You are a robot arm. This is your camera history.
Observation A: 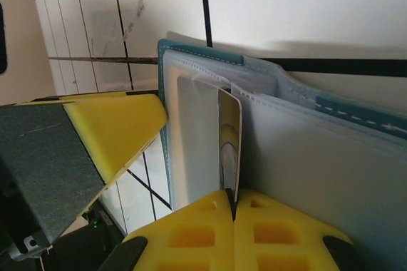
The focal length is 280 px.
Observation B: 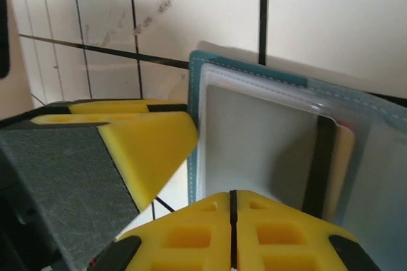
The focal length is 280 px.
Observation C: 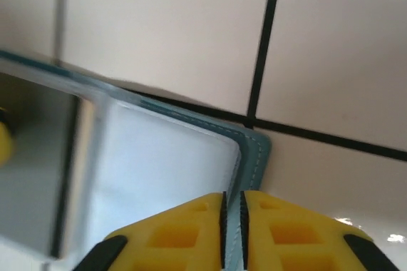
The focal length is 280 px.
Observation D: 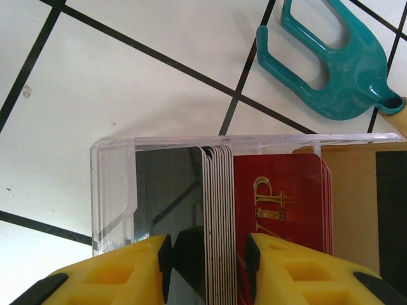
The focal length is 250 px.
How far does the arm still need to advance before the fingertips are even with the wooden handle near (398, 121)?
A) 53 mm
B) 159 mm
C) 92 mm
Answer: C)
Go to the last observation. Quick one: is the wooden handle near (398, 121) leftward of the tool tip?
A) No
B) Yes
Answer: A)
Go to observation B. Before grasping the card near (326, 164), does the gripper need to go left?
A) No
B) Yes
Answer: A)
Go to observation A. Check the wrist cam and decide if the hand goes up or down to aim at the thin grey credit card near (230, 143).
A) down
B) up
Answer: B)
